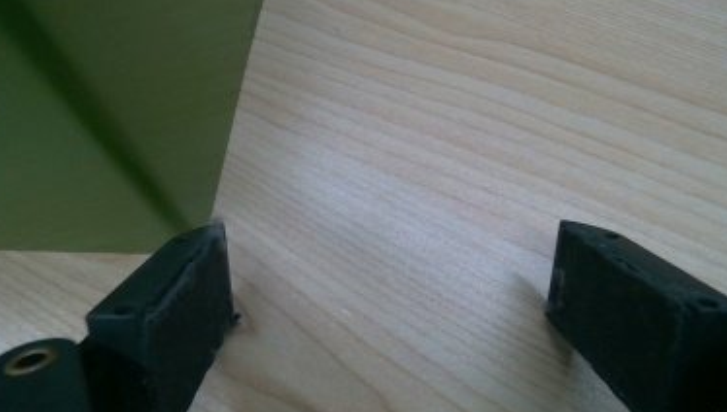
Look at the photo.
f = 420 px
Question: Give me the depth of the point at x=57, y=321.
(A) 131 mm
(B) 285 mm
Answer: A

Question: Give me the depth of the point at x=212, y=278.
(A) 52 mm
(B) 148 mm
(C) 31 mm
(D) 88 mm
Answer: D

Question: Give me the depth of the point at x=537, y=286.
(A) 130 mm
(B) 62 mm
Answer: A

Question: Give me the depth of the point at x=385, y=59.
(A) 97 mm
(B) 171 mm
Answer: B

